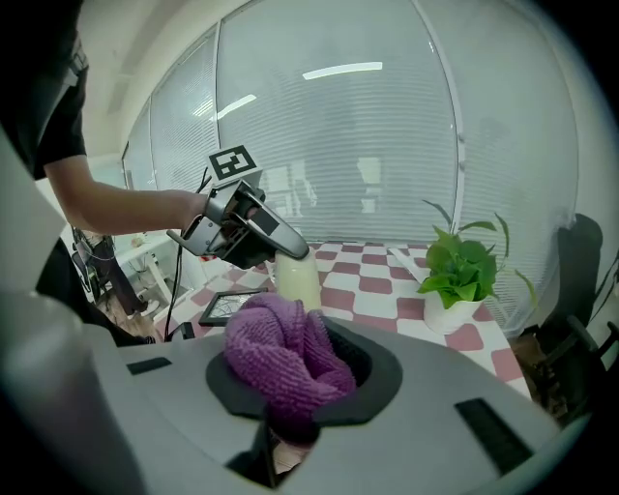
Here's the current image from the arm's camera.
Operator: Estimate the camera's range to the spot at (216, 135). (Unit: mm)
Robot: ~622 mm
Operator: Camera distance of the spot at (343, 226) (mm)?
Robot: ~630 mm
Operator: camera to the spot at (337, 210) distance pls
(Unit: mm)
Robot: ~611 mm
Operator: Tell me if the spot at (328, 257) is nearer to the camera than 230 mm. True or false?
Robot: False
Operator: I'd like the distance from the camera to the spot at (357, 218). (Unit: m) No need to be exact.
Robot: ~0.60 m
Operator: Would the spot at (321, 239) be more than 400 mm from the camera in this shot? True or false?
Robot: True
